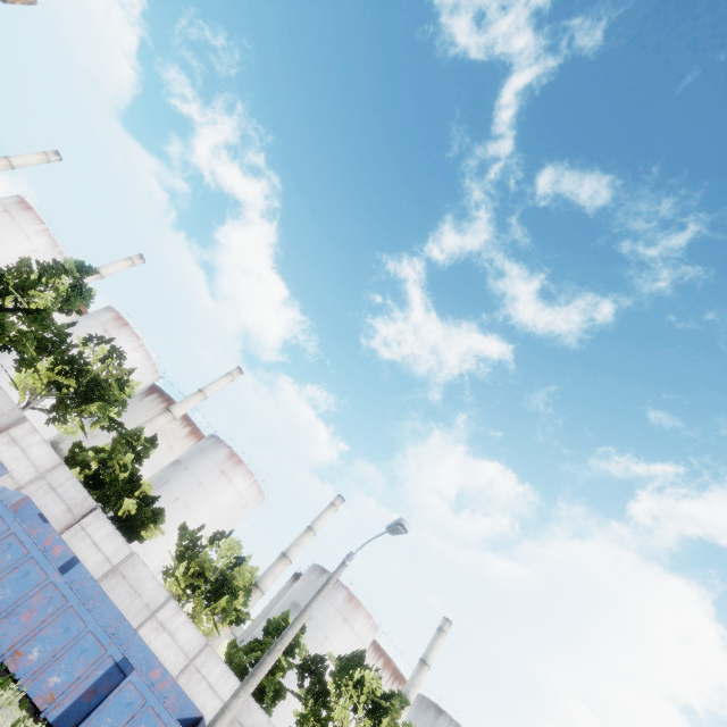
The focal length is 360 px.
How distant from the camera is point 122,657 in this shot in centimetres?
1150

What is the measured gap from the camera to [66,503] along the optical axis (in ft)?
58.4

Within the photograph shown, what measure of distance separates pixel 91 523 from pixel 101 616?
4.69 m

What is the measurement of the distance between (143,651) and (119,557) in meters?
4.66

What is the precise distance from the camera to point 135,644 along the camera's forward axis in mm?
14844

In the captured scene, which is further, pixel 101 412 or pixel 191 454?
pixel 191 454

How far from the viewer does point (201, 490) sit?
46.5 m

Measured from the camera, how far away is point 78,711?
1069cm

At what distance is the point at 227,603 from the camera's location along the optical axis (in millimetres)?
20922

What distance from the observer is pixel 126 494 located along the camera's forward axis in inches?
886

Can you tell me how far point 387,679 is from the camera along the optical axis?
260 feet

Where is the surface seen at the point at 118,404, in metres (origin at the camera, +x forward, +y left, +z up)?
(23.66, 15.93, -2.70)

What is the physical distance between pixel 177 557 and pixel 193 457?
27894 millimetres

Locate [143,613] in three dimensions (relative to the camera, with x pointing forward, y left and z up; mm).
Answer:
(17359, 10497, -11962)

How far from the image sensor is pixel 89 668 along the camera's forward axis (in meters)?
11.1

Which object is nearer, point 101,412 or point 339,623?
point 101,412

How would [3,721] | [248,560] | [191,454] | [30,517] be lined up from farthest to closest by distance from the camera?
[191,454], [248,560], [30,517], [3,721]

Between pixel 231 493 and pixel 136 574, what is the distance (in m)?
31.7

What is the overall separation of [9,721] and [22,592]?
3.13 meters

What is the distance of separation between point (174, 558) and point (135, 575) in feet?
17.2

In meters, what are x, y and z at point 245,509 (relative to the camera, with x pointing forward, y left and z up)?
(50.25, 16.25, -20.18)

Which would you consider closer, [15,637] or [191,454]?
[15,637]

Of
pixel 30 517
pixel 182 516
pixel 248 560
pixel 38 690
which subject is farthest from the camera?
pixel 182 516
